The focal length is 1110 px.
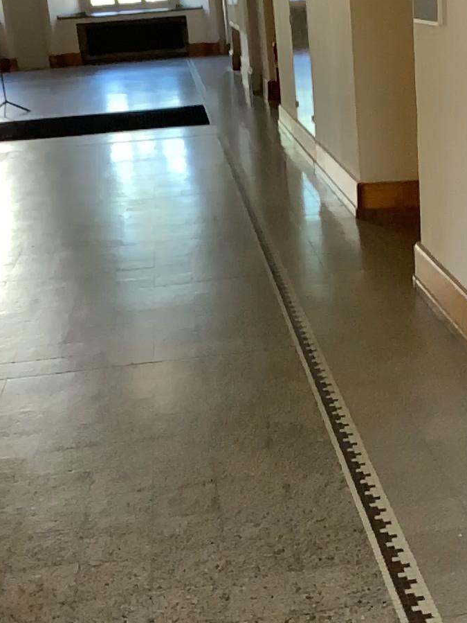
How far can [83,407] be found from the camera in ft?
13.7

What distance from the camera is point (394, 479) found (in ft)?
11.1

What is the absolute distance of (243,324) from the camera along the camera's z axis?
4.98 m

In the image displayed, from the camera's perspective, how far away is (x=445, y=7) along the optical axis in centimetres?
435

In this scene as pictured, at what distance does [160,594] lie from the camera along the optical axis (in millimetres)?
2874

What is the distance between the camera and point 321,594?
2797 mm

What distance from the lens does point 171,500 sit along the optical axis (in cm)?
339
